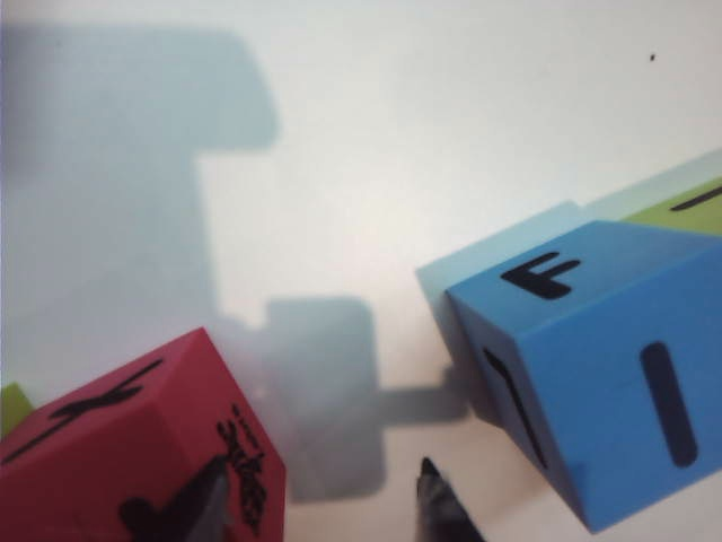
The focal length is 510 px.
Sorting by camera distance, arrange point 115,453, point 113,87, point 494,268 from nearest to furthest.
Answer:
1. point 115,453
2. point 113,87
3. point 494,268

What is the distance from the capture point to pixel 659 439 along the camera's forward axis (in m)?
0.109

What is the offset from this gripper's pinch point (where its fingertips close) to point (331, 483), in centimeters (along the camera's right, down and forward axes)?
(-0.3, 2.6, 6.2)

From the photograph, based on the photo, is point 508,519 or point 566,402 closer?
point 566,402

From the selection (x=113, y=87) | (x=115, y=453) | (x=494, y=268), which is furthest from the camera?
(x=494, y=268)

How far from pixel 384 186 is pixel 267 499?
0.286 ft

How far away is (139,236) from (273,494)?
0.076 meters

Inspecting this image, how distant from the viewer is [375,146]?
0.140 meters

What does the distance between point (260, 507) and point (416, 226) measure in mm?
83

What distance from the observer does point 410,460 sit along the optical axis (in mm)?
159

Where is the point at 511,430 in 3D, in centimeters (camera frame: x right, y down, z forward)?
(4.0, 4.5, 14.7)

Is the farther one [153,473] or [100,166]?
[100,166]

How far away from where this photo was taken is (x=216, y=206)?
0.449 feet

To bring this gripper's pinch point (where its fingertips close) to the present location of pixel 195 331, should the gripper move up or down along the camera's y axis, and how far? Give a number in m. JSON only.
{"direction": "up", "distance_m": 0.022}

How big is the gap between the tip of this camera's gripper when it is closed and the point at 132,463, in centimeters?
3.7

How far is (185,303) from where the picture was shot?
141 mm

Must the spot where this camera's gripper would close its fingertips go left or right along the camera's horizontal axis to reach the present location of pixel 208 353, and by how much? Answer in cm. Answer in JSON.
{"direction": "left", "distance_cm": 3.4}

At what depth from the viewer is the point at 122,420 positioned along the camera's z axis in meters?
0.098

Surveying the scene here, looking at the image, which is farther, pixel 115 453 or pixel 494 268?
pixel 494 268

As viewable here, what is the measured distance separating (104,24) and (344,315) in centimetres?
9.5

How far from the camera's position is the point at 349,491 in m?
0.158

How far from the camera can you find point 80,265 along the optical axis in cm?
13.5

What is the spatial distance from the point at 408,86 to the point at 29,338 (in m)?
0.121

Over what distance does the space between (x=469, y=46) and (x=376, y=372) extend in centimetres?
9.5

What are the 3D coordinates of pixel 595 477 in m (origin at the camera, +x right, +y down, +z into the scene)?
(0.047, 0.043, 0.109)

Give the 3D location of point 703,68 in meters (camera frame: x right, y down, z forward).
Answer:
(0.096, -0.059, 0.149)

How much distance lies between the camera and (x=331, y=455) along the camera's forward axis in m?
0.155
